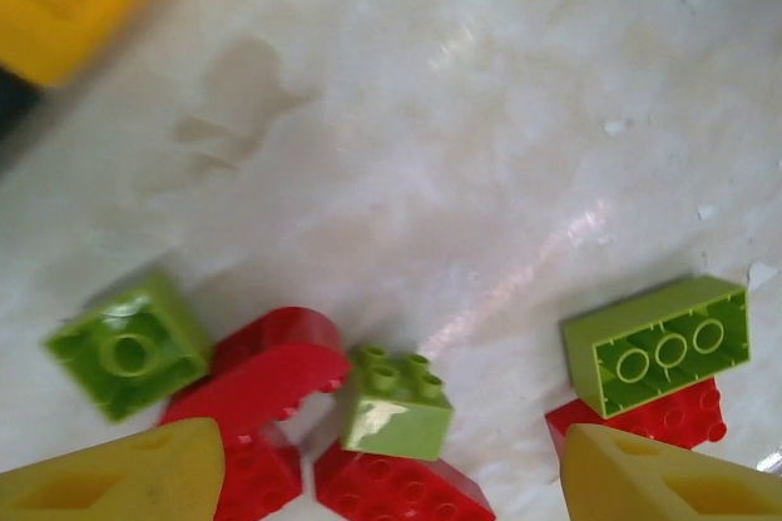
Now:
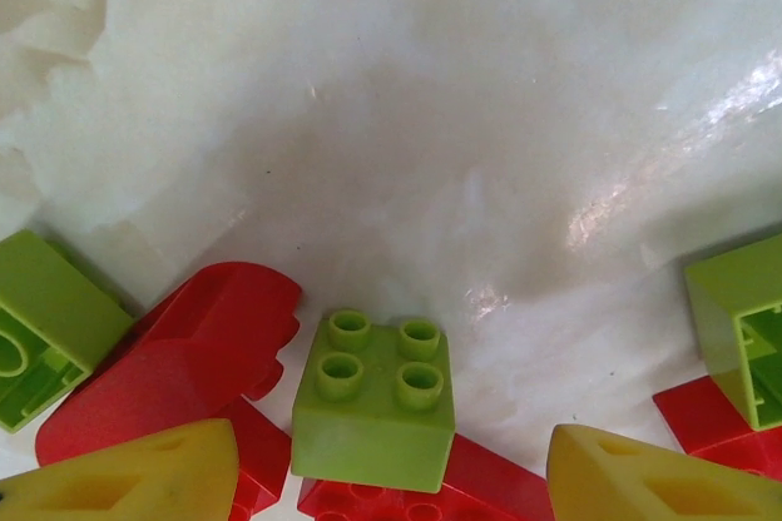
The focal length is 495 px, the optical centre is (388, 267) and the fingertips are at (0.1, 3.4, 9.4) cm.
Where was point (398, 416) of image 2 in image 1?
[424, 402]
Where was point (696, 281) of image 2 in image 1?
[570, 330]
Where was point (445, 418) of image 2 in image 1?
[446, 405]
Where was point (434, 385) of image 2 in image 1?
[440, 383]
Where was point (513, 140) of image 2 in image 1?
[476, 245]
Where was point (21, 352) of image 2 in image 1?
[154, 354]
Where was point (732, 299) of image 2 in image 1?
[591, 335]
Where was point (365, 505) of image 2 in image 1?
[374, 486]
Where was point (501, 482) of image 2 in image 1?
[455, 477]
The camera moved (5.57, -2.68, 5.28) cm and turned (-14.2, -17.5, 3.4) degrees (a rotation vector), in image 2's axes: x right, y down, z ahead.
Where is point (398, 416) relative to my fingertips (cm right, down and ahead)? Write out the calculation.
Match in image 1: (424, 402)
Lens distortion: small
Without the rotation = (424, 402) rotated by (14.2, 17.5, -3.4) degrees = (586, 273)
Disparity in x = 586 - 398 = 188 px
Pixels from centre = 586 - 388 = 198 px
Depth = (focal length × move right - pixels from centre × move ahead) / disparity = (495 × 5.57 - 198 × 5.28) / 188 = (2757.15 - 1045.44) / 188 = 1711.71 / 188 = 9.1 cm
Right of the camera = (x - centre x) × depth / focal length = (398 - 388) × 9.1 / 495 = 0.2 cm
Down from the camera = (y - centre y) × depth / focal length = (416 - 267) × 9.1 / 495 = 2.7 cm
From the fingertips = (right, down, depth) - fingertips = (0.2, 2.7, 9.1) - (0.1, 3.4, 9.4) = (0.1, -0.7, -0.3) cm
Between the fingers? yes
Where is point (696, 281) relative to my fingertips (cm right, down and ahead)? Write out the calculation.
Match in image 1: (570, 330)
Lens distortion: small
Without the rotation = (570, 330) rotated by (14.2, 17.5, -3.4) degrees = (772, 188)
Disparity in y = 188 - 281 = -93 px
Pixels from centre = 188 - 267 = -79 px
Depth = (focal length × move down - pixels from centre × move ahead) / disparity = (495 × (-2.68) - (-79) × 5.28) / (-93) = (-1326.6 - (-417.12)) / (-93) = -909.48 / (-93) = 9.8 cm
Right of the camera = (x - centre x) × depth / focal length = (696 - 388) × 9.8 / 495 = 6.1 cm
Down from the camera = (y - centre y) × depth / focal length = (281 - 267) × 9.8 / 495 = 0.3 cm
From the fingertips = (right, down, depth) - fingertips = (6.1, 0.3, 9.8) - (0.1, 3.4, 9.4) = (6.0, -3.1, 0.4) cm
Between the fingers? no
